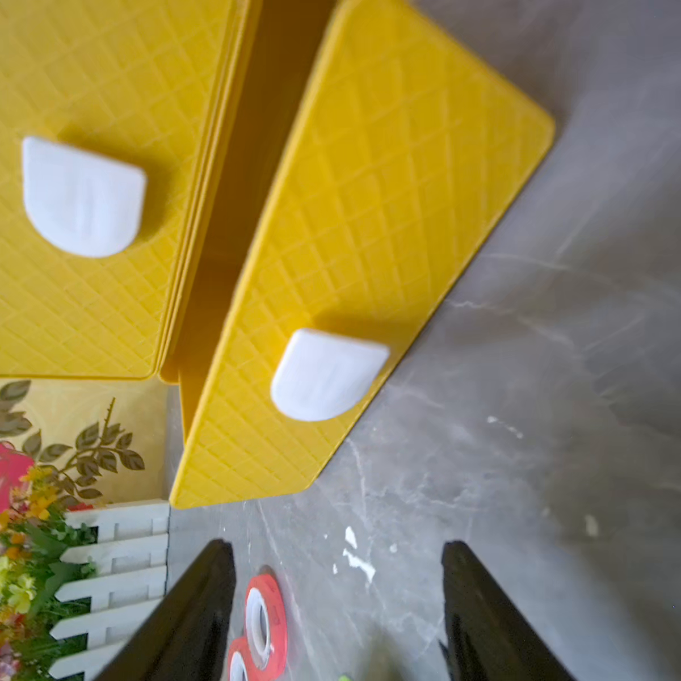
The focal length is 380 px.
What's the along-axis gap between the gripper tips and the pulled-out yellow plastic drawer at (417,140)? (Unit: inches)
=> 1.6 inches.
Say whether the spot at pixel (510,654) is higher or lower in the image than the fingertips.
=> Lower.
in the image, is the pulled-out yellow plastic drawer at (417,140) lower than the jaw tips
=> No.
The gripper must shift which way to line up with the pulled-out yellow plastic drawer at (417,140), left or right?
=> Right.
